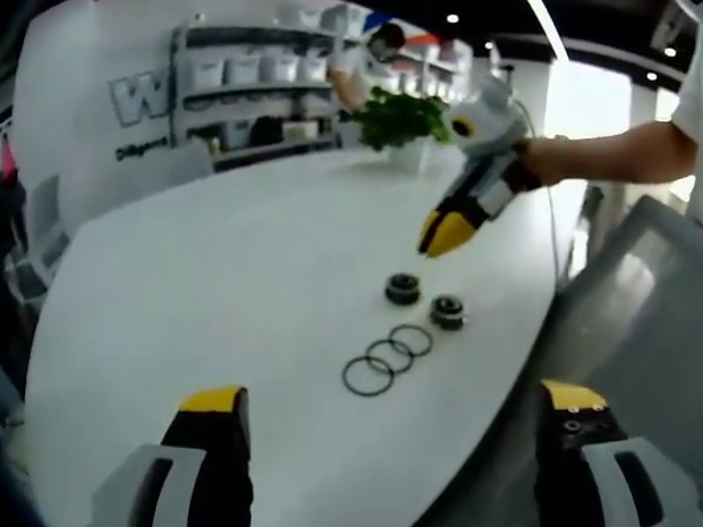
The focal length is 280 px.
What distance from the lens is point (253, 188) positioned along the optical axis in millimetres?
788

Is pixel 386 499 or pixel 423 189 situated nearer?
pixel 386 499

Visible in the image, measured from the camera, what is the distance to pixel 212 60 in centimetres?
146.3

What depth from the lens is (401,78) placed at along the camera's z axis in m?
3.040

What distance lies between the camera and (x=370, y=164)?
1.032m

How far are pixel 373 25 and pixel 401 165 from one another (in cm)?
320.0

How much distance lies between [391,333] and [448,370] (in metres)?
0.071

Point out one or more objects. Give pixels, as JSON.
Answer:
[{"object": "rings", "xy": [389, 357]}]

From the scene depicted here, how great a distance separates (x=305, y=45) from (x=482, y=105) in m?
2.989

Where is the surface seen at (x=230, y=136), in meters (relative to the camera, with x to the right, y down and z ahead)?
(-1.048, -1.047, 2.050)

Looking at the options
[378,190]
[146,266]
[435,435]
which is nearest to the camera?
[435,435]

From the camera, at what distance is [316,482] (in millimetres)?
151

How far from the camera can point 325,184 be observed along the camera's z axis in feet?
2.570

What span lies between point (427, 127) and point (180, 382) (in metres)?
0.902

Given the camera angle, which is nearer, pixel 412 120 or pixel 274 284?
pixel 274 284

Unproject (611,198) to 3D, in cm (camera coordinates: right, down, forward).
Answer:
(88.1, -22.4, 63.9)

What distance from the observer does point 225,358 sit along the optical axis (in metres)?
0.250

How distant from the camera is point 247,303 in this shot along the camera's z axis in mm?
327
